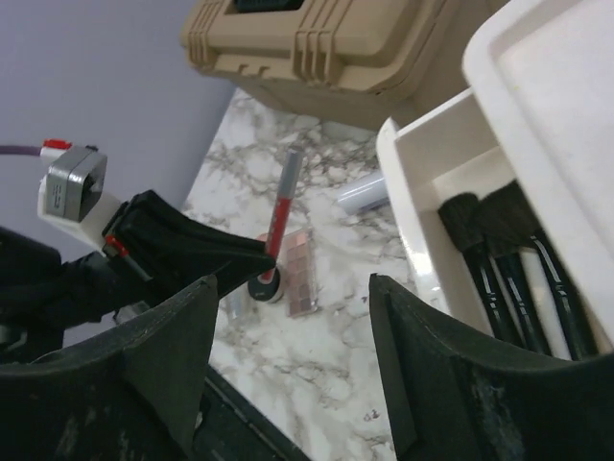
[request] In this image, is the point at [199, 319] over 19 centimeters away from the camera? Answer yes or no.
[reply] No
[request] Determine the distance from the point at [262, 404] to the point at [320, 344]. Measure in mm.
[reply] 131 millimeters
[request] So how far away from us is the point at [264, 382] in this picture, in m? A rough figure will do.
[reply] 0.55 meters
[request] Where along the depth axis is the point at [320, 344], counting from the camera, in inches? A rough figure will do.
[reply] 20 inches
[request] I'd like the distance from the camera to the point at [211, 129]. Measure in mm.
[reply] 893 millimeters
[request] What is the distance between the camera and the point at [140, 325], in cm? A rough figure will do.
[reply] 9 centimeters
